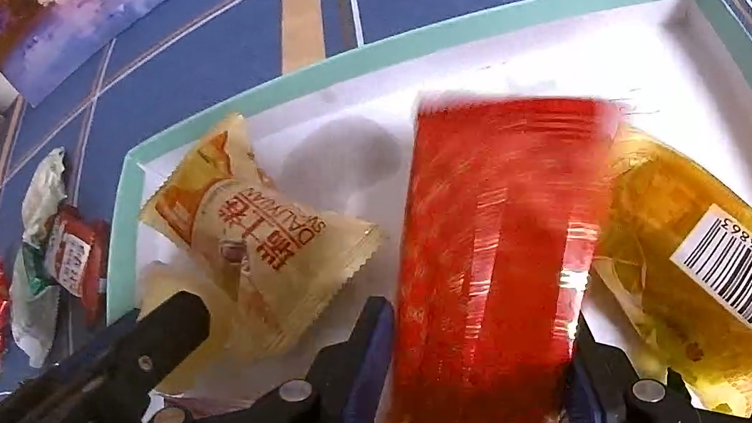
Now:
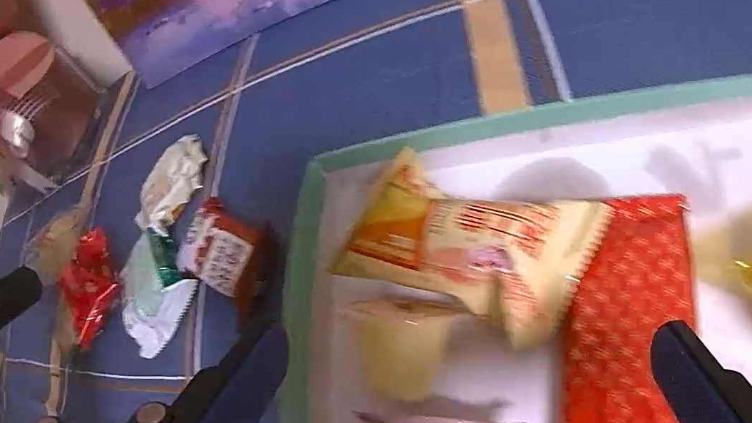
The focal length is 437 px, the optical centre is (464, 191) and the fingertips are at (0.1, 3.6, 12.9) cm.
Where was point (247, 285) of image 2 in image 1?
[90, 284]
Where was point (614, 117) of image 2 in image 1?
[408, 60]
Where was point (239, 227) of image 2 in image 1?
[81, 229]
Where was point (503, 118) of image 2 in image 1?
[288, 79]
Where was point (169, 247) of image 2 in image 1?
[39, 258]
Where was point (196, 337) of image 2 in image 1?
[69, 339]
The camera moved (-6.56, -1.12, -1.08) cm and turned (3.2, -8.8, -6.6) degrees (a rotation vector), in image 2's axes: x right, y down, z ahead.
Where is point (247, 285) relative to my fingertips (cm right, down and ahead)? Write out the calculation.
Same point in image 1: (90, 284)
Lens distortion: too large to triangulate
Depth ≈ 20.6 cm
Right of the camera ≈ -11.4 cm
Down from the camera ≈ 5.0 cm
Offset = (right, down, depth) - fingertips = (-11.4, 5.0, 20.6) - (0.1, 3.6, 12.9) = (-11.5, 1.4, 7.7) cm
Between the fingers? no
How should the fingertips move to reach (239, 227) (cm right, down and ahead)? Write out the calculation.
Same point in image 1: (81, 229)
Lens distortion: too large to triangulate
Depth ≈ 22.0 cm
Right of the camera ≈ -12.6 cm
Down from the camera ≈ 2.0 cm
Offset = (right, down, depth) - fingertips = (-12.6, 2.0, 22.0) - (0.1, 3.6, 12.9) = (-12.7, -1.6, 9.1) cm
Between the fingers? no
